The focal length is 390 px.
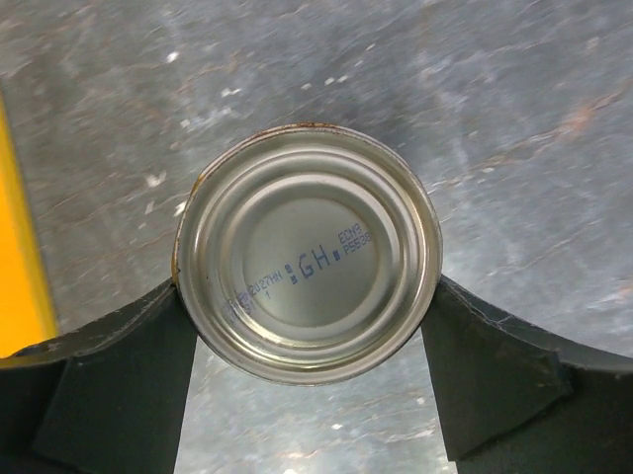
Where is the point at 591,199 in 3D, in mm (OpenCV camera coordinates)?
(153, -21, 213)

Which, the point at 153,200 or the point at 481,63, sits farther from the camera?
the point at 153,200

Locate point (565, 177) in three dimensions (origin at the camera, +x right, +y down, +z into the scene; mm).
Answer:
(138, -34, 212)

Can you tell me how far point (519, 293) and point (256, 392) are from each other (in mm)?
181

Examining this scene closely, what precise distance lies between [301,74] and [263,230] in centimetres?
13.5

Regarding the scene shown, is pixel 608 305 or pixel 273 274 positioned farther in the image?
pixel 608 305

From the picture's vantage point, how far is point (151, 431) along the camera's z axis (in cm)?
9.7

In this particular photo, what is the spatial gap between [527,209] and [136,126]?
237 millimetres

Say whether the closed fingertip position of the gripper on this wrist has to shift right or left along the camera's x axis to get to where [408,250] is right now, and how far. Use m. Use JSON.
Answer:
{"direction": "right", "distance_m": 0.031}

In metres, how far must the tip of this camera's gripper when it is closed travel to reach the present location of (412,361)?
0.131

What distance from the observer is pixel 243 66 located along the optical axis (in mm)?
220

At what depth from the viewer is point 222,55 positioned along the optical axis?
0.221m

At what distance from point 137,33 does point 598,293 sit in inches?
12.18

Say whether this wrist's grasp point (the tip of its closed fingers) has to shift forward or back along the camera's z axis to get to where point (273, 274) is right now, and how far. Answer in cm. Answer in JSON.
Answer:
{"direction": "back", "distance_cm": 2.9}

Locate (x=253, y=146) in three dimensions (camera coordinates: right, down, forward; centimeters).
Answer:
(-1.9, -2.7, 11.4)

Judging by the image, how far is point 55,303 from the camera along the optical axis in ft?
0.884

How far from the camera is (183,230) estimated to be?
116 mm

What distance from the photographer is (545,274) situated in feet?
0.736

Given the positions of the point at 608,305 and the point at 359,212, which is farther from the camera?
the point at 608,305

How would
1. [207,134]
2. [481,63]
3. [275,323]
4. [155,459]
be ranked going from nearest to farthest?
1. [155,459]
2. [275,323]
3. [481,63]
4. [207,134]

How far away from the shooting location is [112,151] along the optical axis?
24.1 cm

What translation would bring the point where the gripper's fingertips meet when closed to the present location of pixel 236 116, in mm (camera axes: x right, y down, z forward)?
(-45, -89, 77)

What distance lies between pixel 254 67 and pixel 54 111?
0.431 feet

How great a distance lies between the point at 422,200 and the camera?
0.393 feet

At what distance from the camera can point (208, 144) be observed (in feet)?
0.762

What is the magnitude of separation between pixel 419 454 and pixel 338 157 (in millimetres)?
233

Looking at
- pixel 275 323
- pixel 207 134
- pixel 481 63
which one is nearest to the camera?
pixel 275 323
